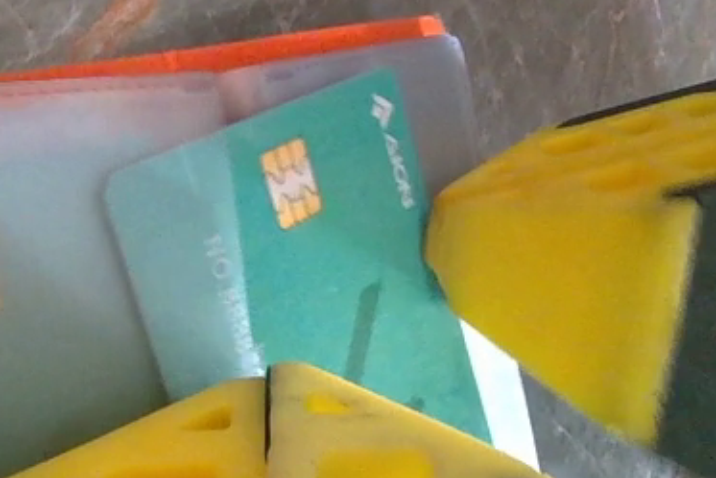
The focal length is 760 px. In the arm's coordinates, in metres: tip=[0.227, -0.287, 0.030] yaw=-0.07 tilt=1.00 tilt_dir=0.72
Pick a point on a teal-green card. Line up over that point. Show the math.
Teal-green card: at (300, 223)
Spot straight below the gripper: (179, 391)
Error right in the picture: about 0.007 m
Error up in the picture: about 0.024 m
Picture right, in the arm's axes = (cos(yaw), sin(yaw)) = (cos(-0.07), sin(-0.07)) = (0.998, -0.070)
Picture up, in the arm's axes = (-sin(yaw), cos(yaw)) = (0.070, 0.998)
Move = error right * picture right + error up * picture up = 0.007 * (0.998, -0.070) + 0.024 * (0.070, 0.998) = (0.009, 0.023) m
Target = tip + move = (0.227, -0.287) + (0.009, 0.023) = (0.236, -0.264) m
Distance to move = sqrt(0.009^2 + 0.023^2) = 0.025 m
Lined up to begin with (within 0.02 m)? 0.025 >= 0.02, so no
